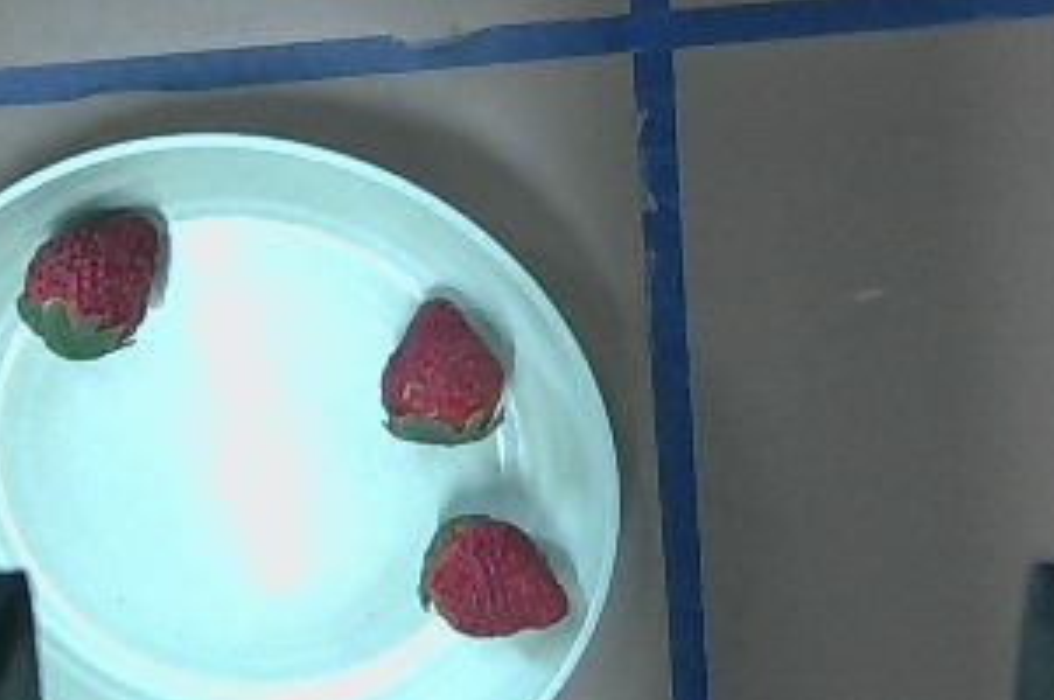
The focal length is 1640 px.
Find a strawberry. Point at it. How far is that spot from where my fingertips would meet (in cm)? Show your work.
Where the fingertips would meet: pixel (523, 612), depth ≈ 15.9 cm
Strawberry: pixel (491, 586), depth ≈ 41.1 cm
Ahead = object depth − fingertip depth = 41.1 − 15.9 = 25.2 cm
Right of the fingertips ≈ 1.0 cm
Down from the fingertips ≈ 5.4 cm
Straight-line distance = √(ahead² + right² + down²) = √(25.2² + 1.0² + 5.4²) = 25.8 cm
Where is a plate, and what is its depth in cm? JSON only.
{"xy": [204, 498], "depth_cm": 43.8}
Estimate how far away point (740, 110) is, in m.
0.403
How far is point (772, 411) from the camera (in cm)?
42.6
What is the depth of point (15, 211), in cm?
40.5
